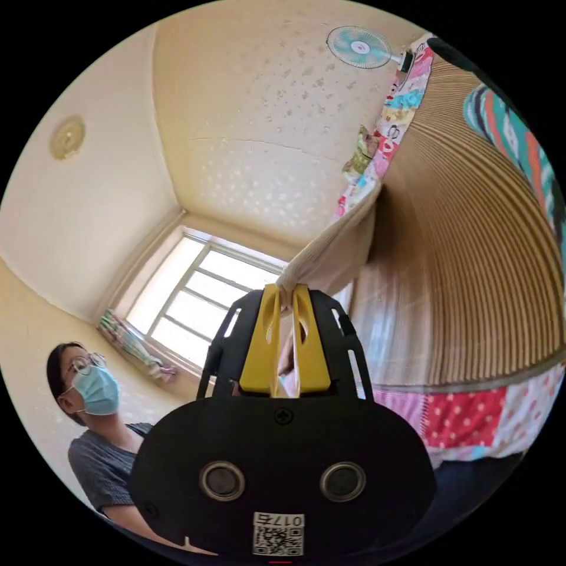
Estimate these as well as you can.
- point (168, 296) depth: 1.89 metres.
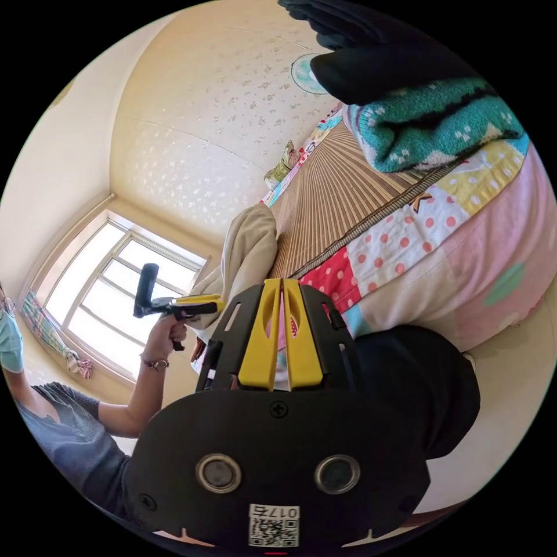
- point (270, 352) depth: 0.07 metres.
